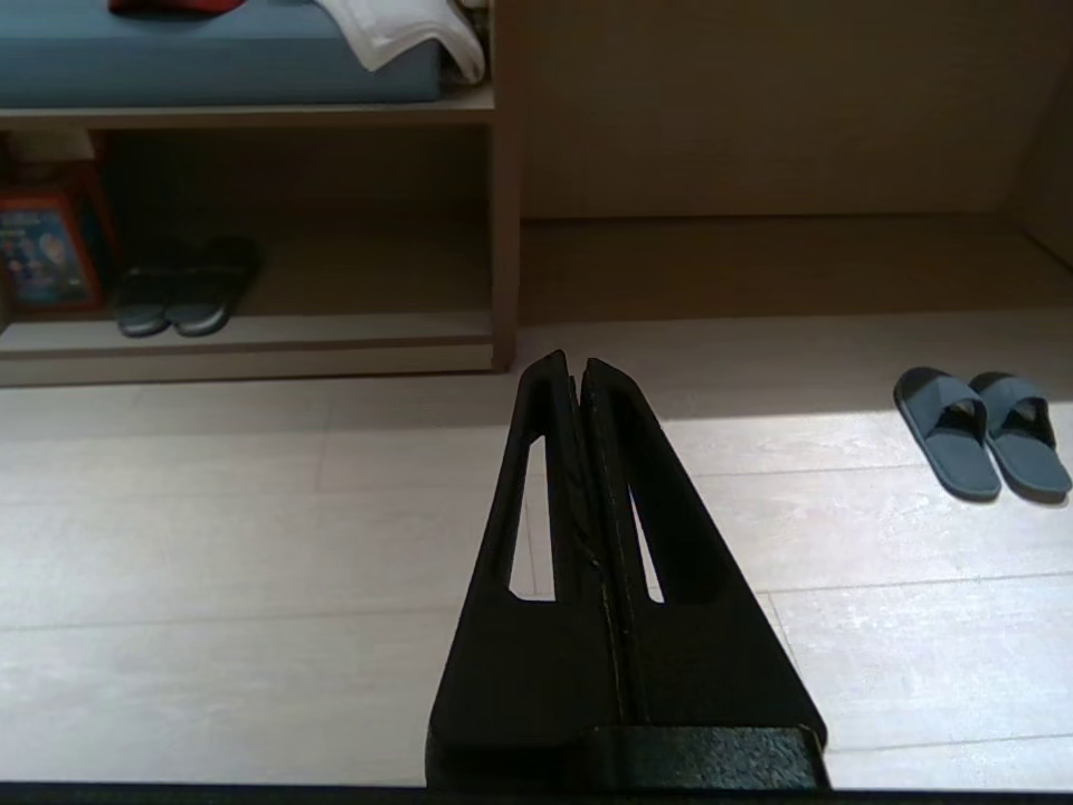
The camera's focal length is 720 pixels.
If you guide a person sharing the camera's view toward the slipper at pixel (942, 406) by clock directions, with 12 straight ahead, is it closer to 3 o'clock or 9 o'clock?
a. 9 o'clock b. 3 o'clock
Answer: b.
Scanning this image left to right, as in English, would you reach the slipper at pixel (942, 406) after or before the centre?
a. after b. before
Answer: a.
